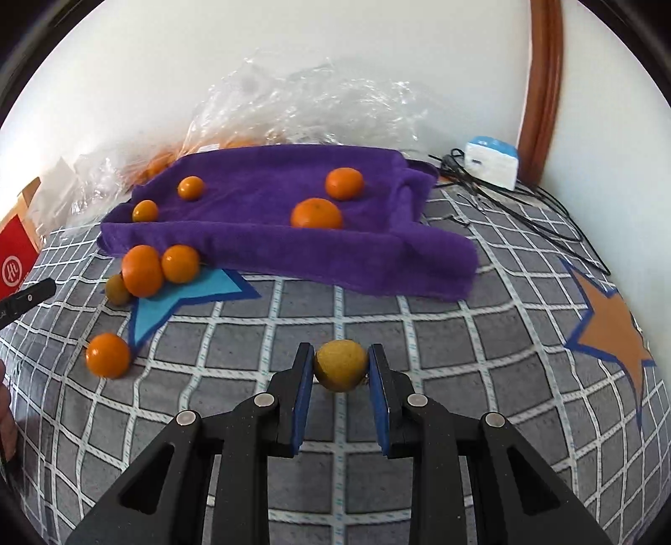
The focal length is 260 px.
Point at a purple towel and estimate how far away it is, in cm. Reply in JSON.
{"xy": [383, 252], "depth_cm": 16.0}
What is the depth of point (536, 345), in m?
0.125
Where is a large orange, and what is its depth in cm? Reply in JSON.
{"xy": [313, 212], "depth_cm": 19.0}
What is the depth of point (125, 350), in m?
0.123
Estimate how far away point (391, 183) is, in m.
0.252
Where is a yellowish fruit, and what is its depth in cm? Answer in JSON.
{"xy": [341, 362], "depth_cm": 10.2}
